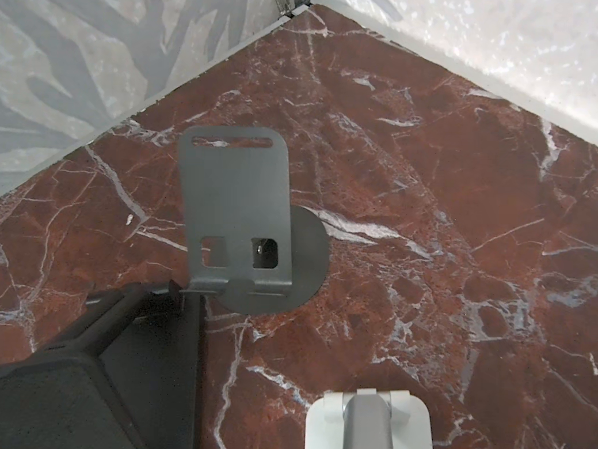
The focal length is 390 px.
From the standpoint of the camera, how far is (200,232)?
0.733 ft

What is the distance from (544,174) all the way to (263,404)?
0.251 meters

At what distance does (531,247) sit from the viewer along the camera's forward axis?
24.4cm

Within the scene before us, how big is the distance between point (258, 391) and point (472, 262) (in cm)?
15.5

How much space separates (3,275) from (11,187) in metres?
0.082

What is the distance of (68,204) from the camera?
1.091 feet

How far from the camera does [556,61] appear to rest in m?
0.318

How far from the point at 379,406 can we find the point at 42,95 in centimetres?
40.8

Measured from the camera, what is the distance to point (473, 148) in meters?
0.301

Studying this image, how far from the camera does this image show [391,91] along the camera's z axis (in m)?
0.354

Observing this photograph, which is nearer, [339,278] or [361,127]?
[339,278]

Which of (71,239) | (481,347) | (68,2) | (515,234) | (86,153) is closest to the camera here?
(481,347)

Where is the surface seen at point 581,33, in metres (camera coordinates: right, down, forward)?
(0.226, -0.142, 0.293)

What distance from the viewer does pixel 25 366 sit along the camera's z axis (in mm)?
146

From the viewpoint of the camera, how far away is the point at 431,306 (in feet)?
0.764

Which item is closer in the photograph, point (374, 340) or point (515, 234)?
point (374, 340)

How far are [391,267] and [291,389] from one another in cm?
9.7

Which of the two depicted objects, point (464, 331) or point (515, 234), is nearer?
point (464, 331)

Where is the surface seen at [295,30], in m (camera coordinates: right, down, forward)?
(0.001, -0.187, 0.429)

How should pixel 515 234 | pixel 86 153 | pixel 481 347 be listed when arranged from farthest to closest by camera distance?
pixel 86 153 → pixel 515 234 → pixel 481 347

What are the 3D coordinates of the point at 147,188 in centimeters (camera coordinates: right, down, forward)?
(-11.5, -2.4, 33.0)

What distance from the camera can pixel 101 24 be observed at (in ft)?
1.362

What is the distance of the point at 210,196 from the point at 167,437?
12.0cm
